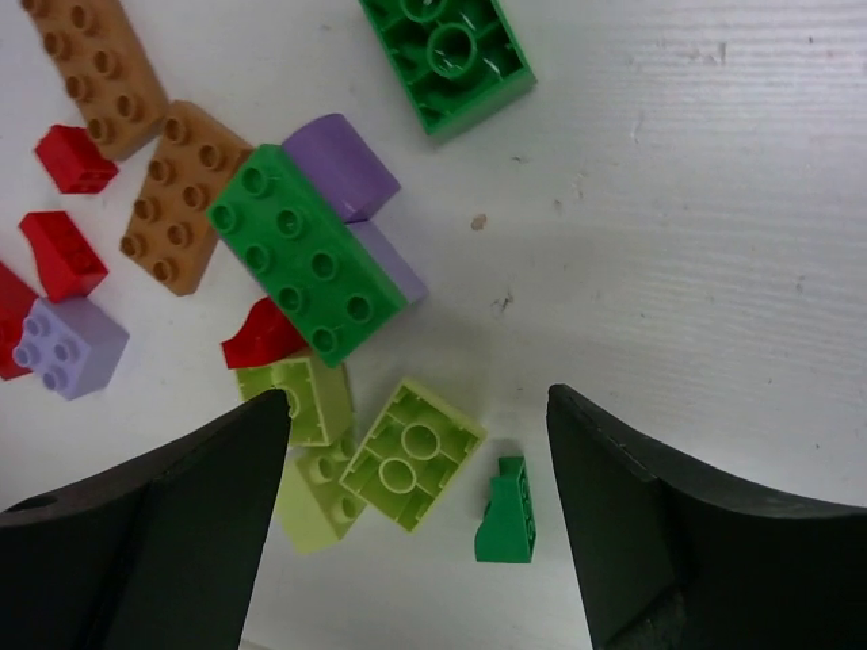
Held up as a printed transparency and seen from its printed side, which side of the lilac brick at 71,344 would the lime brick at 420,440 be on, right or left?
=> Right
Which way should the wrist camera pan, left or right, to bring the lilac brick at 71,344 to the middle of the image?
=> Left
